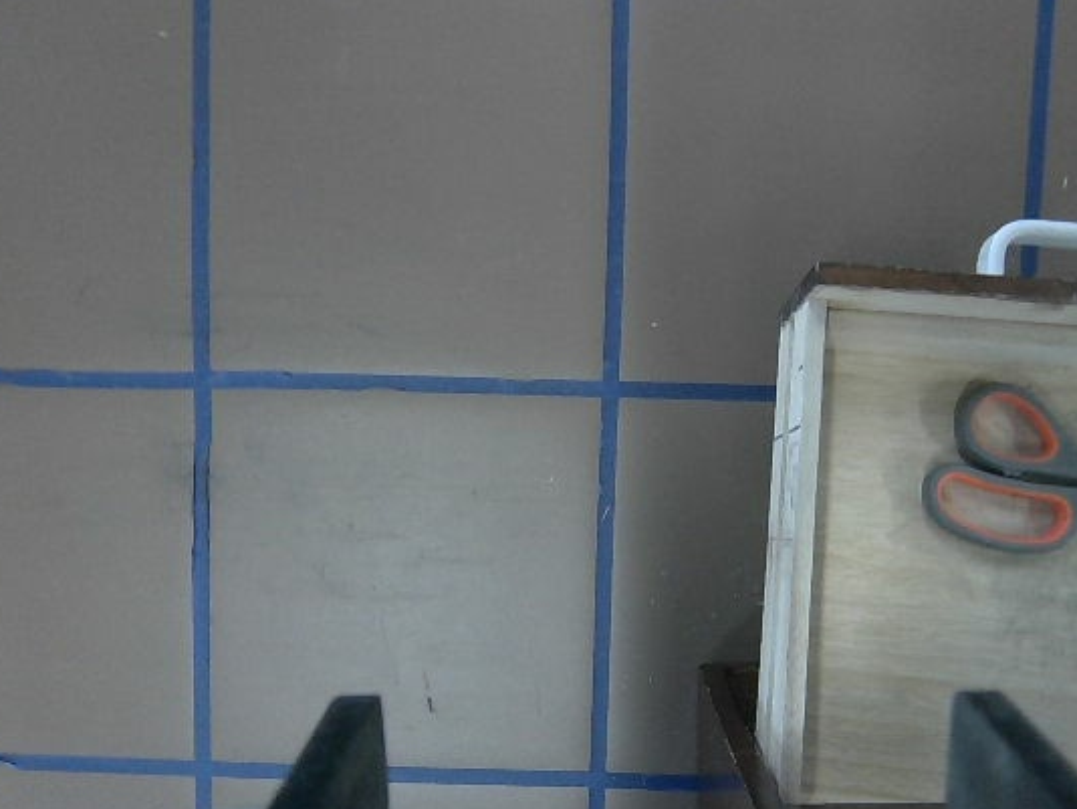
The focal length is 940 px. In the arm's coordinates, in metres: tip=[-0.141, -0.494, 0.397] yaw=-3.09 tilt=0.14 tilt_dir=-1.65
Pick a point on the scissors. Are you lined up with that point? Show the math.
Scissors: at (1033, 489)
Going straight down, the gripper lands at: (623, 497)
Gap right in the image ≈ 0.186 m
Gap up in the image ≈ 0.012 m
Image right, in the arm's axes = (cos(yaw), sin(yaw)) = (cos(-3.09), sin(-3.09)) = (-0.999, -0.052)
Image up, in the arm's axes = (-sin(yaw), cos(yaw)) = (0.052, -0.999)
Move = gap right × image right + gap up × image up = 0.186 × (-0.999, -0.052) + 0.012 × (0.052, -0.999) = (-0.185, -0.022) m
Target = tip + move = (-0.141, -0.494) + (-0.185, -0.022) = (-0.326, -0.516) m
Length of the move = √((-0.185)² + (-0.022)²) = 0.186 m
Lined up (within 0.02 m)? 0.186 ≥ 0.02, so no
